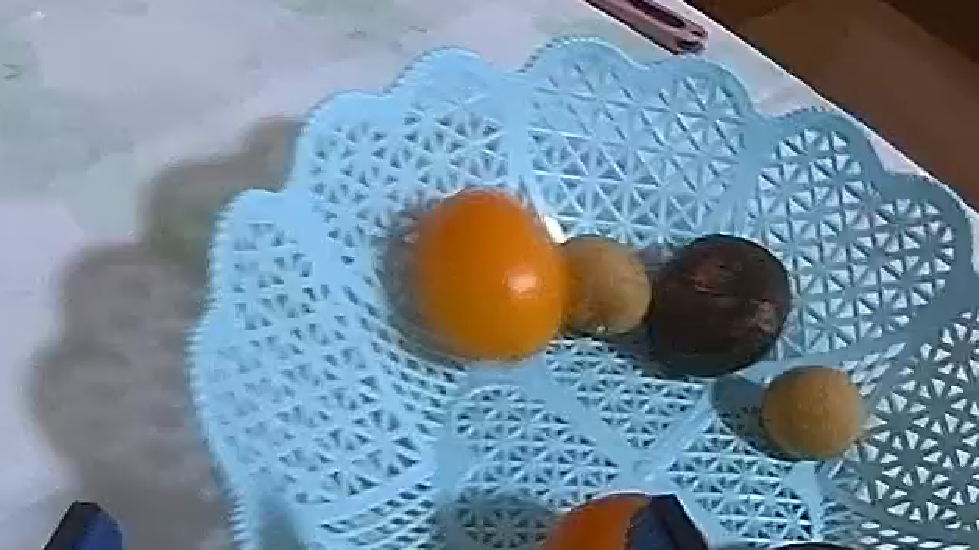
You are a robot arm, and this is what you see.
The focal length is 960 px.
Input: What is the depth value of the small orange fruit at pixel (482, 262) (mm)? Answer in JSON.
Output: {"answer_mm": 237}
Input: Jaw opening for the small orange fruit at pixel (482, 262) (mm)? Answer in JSON.
Output: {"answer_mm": 40}
Input: What's the distance from my viewpoint to the light blue lattice basket (mm)? Answer in JSON.
Output: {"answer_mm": 216}
